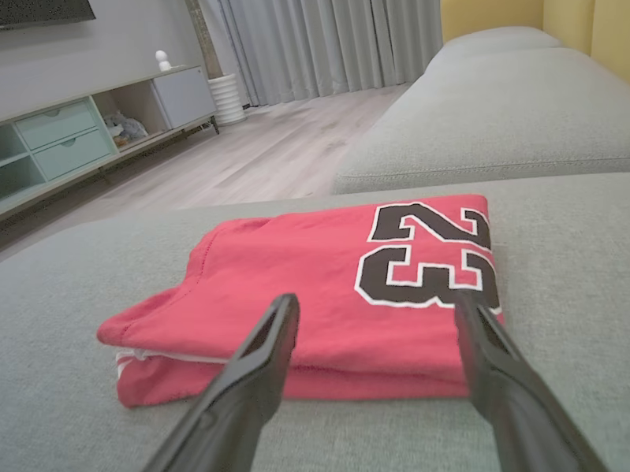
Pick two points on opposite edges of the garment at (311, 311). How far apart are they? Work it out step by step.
True span ≈ 21.6 cm
Opposite edges: (98, 335), (496, 291)
Span in pixels = √((496 − 98)² + (335 − 291)²) = 400 px
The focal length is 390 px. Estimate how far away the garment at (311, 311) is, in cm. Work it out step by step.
Depth = focal length × true span ÷ span in pixels = 390 × 21.6 ÷ 400 = 21.1 cm
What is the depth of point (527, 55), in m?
1.146
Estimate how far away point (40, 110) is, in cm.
177.0
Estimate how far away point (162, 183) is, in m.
2.089
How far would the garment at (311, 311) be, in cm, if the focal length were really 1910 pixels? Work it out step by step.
Depth = focal length × true span ÷ span in pixels = 1910 × 21.6 ÷ 400 = 103.1 cm
